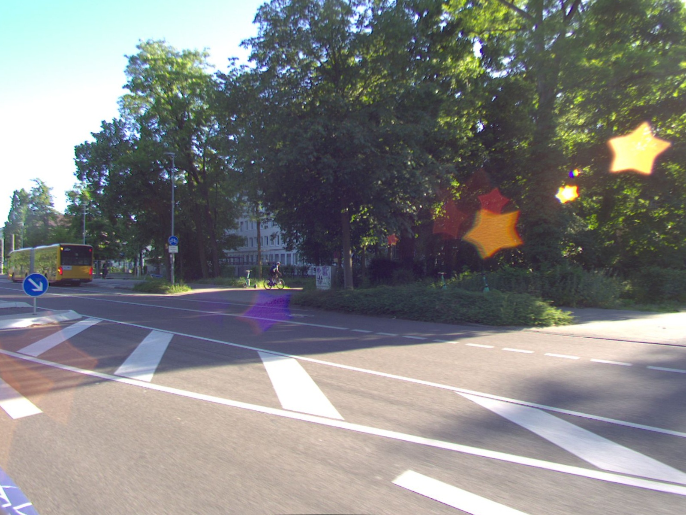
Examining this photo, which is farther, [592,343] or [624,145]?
[624,145]

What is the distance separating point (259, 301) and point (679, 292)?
17.5m

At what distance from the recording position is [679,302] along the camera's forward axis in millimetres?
17176

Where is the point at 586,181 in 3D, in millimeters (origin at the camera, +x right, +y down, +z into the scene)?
(10753, -3249, 19373)

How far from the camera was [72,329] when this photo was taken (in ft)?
31.1

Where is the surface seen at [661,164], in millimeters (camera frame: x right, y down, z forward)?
(12863, -3660, 17809)

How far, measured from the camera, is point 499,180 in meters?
23.6

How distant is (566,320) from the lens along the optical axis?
38.3ft

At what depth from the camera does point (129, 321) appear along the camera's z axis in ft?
36.5

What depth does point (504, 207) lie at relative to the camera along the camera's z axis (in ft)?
82.0

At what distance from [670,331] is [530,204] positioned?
857 centimetres

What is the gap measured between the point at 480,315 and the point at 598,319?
357 cm

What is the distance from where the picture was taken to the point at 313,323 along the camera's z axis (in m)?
11.5

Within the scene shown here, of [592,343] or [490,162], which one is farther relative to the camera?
[490,162]

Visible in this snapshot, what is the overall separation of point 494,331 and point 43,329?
1059 cm

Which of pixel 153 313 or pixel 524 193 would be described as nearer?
pixel 153 313

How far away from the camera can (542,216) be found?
697 inches

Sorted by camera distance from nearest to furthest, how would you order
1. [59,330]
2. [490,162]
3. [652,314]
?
[59,330], [652,314], [490,162]

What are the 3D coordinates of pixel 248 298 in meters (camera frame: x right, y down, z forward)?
(-4.78, 2.04, 21.43)

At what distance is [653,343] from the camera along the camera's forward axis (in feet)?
29.6

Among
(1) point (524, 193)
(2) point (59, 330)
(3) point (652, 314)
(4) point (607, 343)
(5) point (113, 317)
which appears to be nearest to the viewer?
(4) point (607, 343)

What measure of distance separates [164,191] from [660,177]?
3109 centimetres

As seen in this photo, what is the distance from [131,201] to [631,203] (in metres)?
30.8
